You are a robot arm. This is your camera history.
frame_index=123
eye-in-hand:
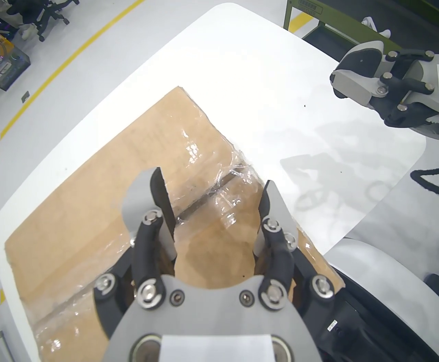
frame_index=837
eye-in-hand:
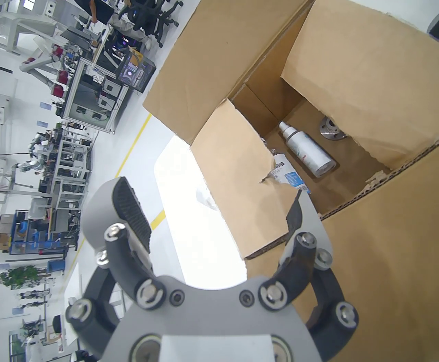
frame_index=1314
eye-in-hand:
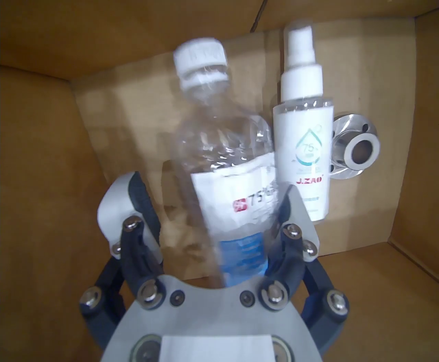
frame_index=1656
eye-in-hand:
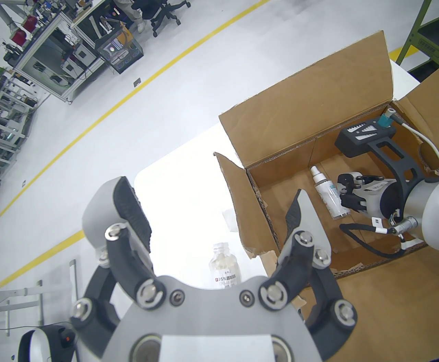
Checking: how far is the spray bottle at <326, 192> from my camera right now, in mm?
I'd say 382 millimetres.
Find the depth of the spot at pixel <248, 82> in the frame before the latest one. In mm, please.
Approximately 139 millimetres.
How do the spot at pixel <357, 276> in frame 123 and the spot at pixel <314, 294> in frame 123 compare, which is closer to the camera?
The spot at pixel <314, 294> in frame 123 is nearer.
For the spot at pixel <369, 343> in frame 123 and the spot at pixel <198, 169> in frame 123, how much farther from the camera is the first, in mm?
Around 289 millimetres deeper.
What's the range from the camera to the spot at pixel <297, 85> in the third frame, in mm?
Its depth is about 120 millimetres.
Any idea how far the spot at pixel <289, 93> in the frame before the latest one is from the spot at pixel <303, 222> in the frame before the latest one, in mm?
Somewhere around 97 millimetres.
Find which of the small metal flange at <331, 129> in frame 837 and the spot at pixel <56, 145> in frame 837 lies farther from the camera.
Probably the spot at pixel <56, 145> in frame 837.
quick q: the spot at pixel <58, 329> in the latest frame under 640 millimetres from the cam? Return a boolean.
False
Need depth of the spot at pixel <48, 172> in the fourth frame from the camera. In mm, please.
2313 millimetres or so.
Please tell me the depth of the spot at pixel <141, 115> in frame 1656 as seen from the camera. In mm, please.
Around 1848 millimetres.
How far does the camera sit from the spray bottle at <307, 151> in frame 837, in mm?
I'd say 285 millimetres.
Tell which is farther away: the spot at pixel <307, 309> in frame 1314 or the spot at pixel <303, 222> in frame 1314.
That would be the spot at pixel <303, 222> in frame 1314.
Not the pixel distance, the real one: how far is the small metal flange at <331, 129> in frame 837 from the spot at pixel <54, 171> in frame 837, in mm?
Approximately 5604 millimetres.
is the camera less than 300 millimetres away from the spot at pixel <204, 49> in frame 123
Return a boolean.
False
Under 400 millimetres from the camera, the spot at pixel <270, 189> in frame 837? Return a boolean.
True
